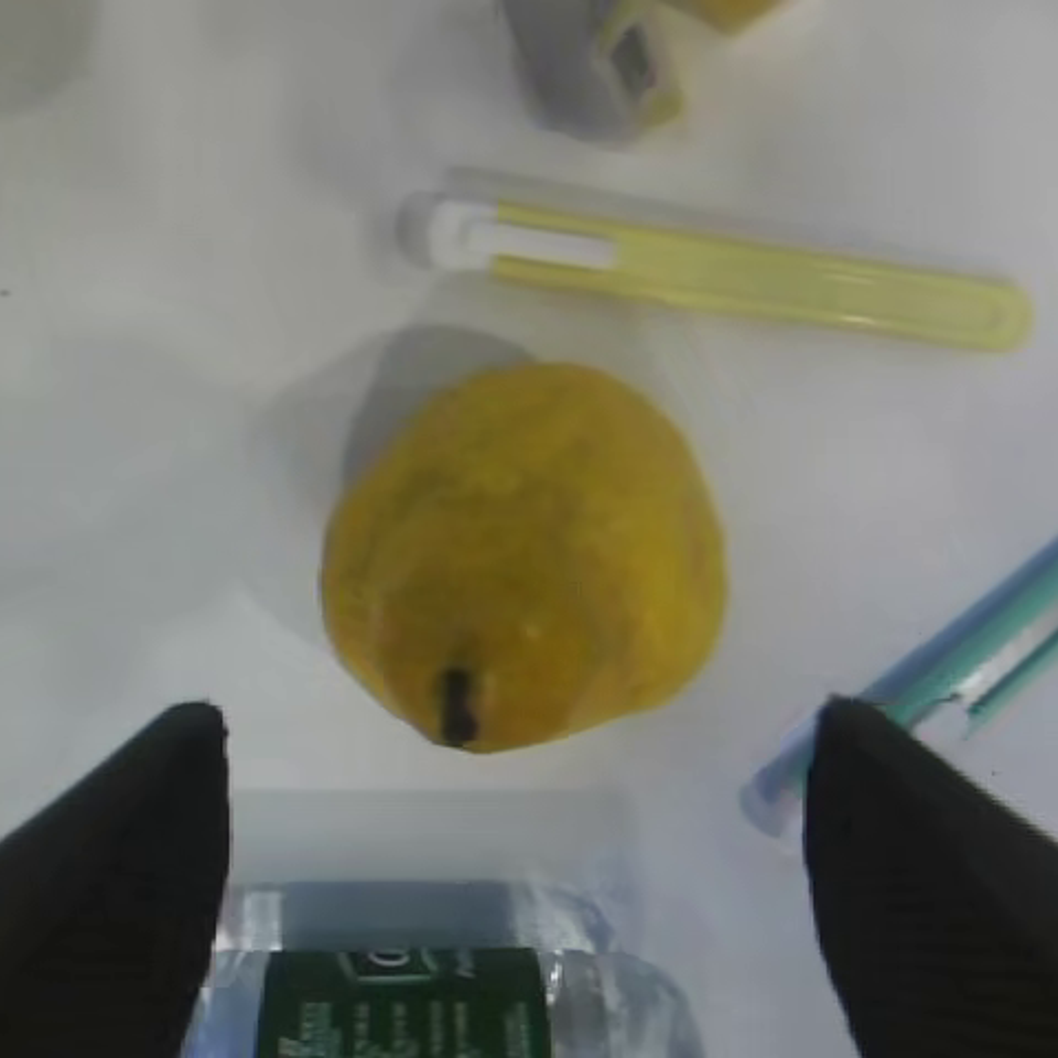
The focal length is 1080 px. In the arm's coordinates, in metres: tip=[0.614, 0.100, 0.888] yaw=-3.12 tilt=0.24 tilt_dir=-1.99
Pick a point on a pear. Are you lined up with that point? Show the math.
Pear: at (523, 558)
Spot straight below the gripper: (497, 703)
Gap right in the image ≈ 0.004 m
Gap up in the image ≈ 0.017 m
Image right, in the arm's axes = (cos(yaw), sin(yaw)) = (cos(-3.12), sin(-3.12)) = (-1.000, -0.022)
Image up, in the arm's axes = (-sin(yaw), cos(yaw)) = (0.022, -1.000)
Move = gap right · image right + gap up · image up = 0.004 · (-1.000, -0.022) + 0.017 · (0.022, -1.000) = (-0.004, -0.017) m
Goal = tip + move = (0.614, 0.100) + (-0.004, -0.017) = (0.610, 0.083) m
Length of the move = √((-0.004)² + (-0.017)²) = 0.017 m
Lined up (within 0.02 m)? 0.017 < 0.02, so yes
